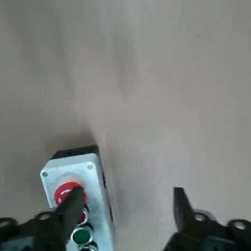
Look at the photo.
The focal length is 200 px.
(1) So is the green button at x=81, y=236 left of the fingers, or right of them?
Solution: Left, I think.
(2) if the hand moves 9.3 in straight ahead, does it still fall short of the green button at x=81, y=236
Solution: Nope.
